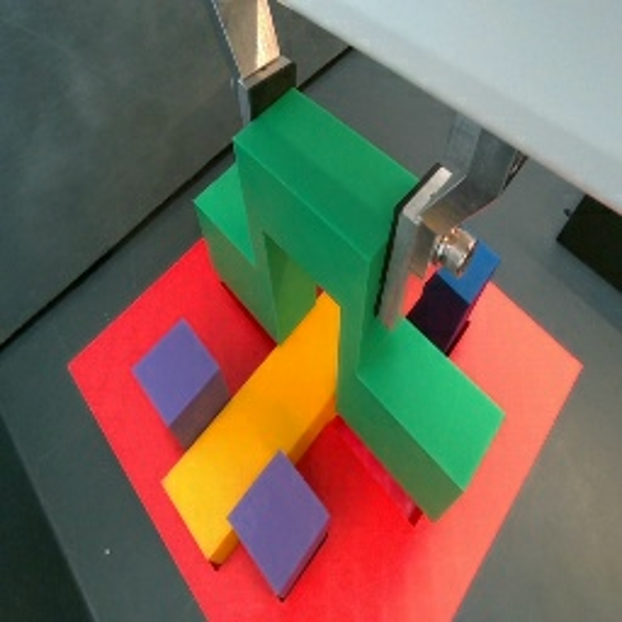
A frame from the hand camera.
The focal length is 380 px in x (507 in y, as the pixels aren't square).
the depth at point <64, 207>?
309 mm.

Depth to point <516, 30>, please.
56 mm.

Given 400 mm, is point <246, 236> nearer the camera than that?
Yes.

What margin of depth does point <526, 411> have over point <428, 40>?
159 mm.

